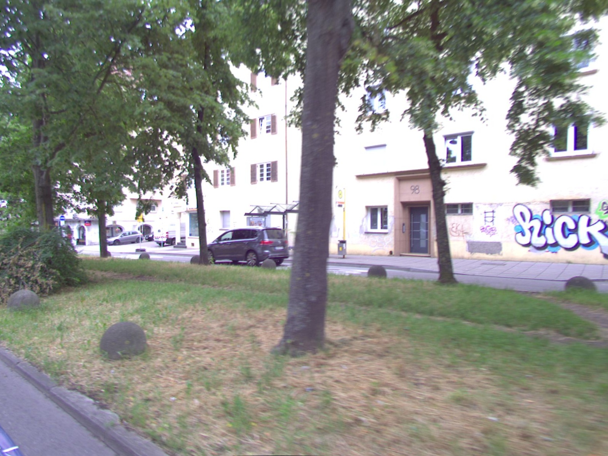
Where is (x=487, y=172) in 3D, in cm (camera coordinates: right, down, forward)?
(776, -229, 1661)

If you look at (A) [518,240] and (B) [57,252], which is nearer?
(B) [57,252]

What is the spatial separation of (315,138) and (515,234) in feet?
49.0

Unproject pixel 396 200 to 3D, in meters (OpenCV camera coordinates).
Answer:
(4.54, -1.33, 19.10)

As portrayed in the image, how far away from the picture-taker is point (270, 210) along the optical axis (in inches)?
793

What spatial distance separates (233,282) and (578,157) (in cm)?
1383

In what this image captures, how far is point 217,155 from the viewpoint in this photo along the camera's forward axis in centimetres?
1359

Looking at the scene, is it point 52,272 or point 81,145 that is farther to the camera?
point 81,145

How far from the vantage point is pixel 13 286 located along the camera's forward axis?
7512 mm

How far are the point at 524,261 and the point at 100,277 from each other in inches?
602

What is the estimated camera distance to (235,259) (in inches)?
632

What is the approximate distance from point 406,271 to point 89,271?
34.2 feet

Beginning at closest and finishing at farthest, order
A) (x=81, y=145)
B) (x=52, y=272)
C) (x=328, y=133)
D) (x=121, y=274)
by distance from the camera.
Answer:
(x=328, y=133), (x=52, y=272), (x=81, y=145), (x=121, y=274)

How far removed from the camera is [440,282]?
8.52m

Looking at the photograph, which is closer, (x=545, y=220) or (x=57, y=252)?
(x=57, y=252)

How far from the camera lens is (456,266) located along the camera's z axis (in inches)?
306

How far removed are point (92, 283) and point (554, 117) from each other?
10246 mm

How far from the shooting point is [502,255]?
16312 millimetres

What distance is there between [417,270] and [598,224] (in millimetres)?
6906

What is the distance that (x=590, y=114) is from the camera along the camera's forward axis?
6.28 m

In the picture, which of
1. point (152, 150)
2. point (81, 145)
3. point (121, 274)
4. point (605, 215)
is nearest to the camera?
point (81, 145)

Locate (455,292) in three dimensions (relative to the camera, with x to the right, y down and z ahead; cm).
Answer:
(247, 102, 638)

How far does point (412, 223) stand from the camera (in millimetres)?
19394
